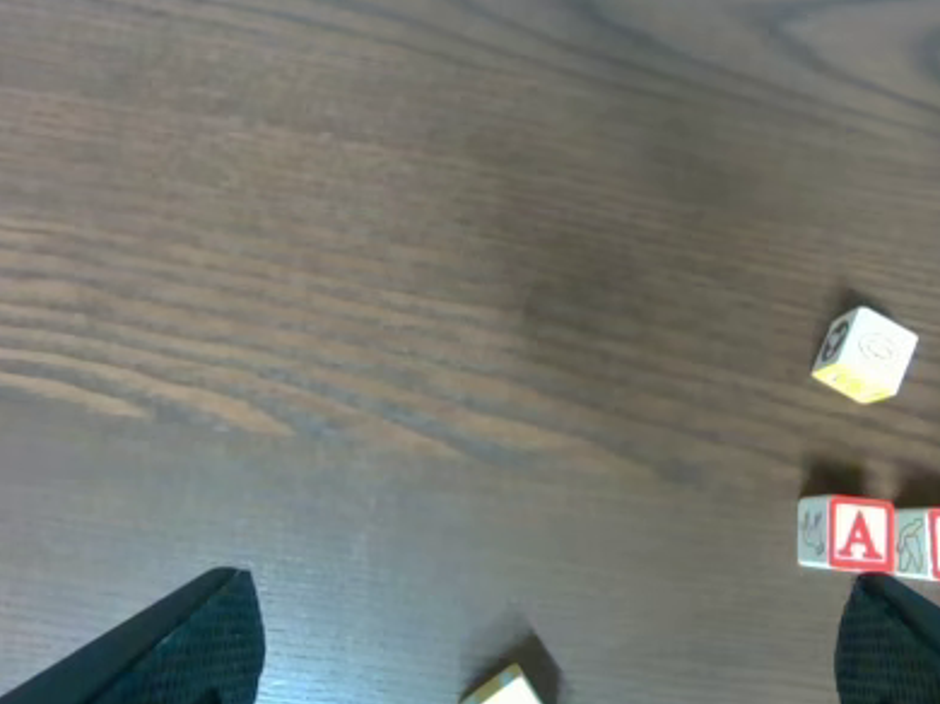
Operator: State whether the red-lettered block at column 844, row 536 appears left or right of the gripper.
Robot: right
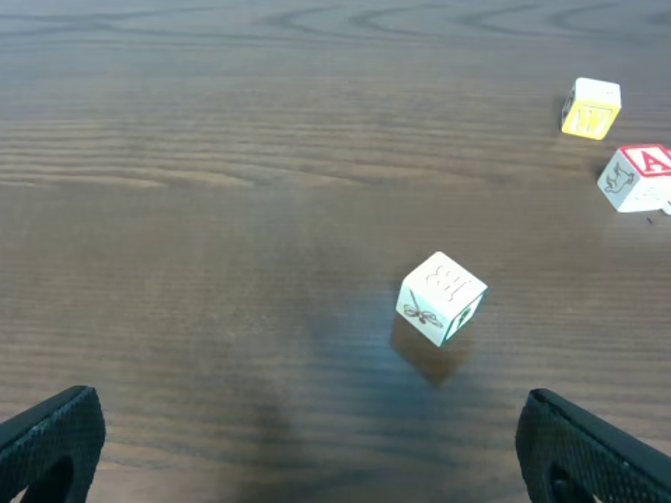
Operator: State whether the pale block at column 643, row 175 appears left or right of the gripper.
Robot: right
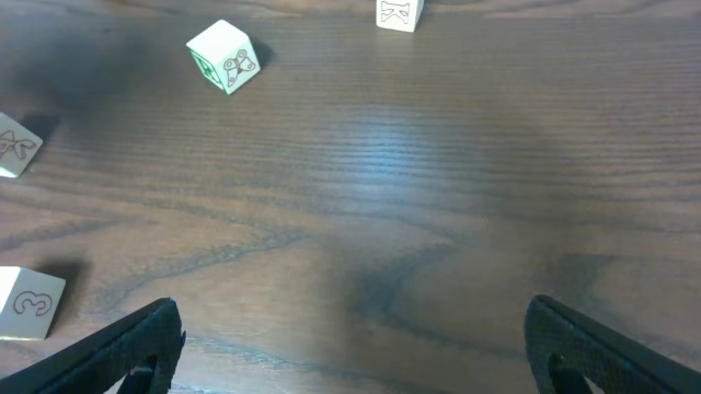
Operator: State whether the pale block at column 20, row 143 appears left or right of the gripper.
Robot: left
